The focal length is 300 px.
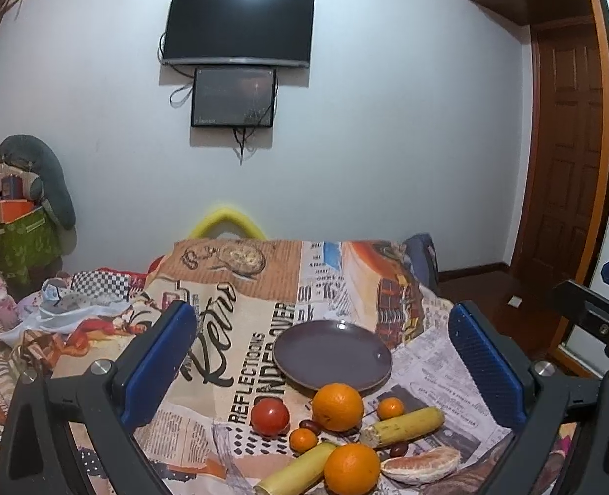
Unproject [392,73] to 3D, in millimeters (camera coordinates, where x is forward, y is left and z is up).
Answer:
(1428, -478, 952)

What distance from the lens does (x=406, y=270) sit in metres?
0.79

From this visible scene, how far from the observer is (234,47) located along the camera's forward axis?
1.16m

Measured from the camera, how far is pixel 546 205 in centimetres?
165.1

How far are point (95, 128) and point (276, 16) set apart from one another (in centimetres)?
106.7

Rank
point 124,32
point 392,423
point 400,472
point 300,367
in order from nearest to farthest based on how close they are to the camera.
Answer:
point 400,472 < point 392,423 < point 300,367 < point 124,32

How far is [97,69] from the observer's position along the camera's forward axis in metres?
1.08

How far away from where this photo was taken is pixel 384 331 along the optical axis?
0.56 m

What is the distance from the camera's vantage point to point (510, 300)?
170.7 cm

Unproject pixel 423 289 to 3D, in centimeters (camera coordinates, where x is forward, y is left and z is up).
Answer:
(73.1, -30.0, -11.2)

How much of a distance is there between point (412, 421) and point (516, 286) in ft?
7.00

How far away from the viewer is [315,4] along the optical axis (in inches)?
47.61

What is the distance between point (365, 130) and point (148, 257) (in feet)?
4.45

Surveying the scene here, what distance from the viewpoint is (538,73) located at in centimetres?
145.0

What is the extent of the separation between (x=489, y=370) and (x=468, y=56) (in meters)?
2.12

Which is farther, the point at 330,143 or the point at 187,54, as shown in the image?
the point at 330,143

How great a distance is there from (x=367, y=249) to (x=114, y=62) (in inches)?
58.41

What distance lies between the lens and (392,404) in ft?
1.17

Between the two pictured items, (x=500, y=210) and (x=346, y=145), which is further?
(x=500, y=210)

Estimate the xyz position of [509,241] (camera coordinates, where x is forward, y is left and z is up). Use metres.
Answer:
(2.047, -1.637, 0.008)

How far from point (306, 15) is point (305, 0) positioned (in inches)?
3.60

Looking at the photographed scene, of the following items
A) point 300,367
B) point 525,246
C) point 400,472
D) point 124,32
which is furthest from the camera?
point 525,246

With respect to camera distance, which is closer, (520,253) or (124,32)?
(124,32)
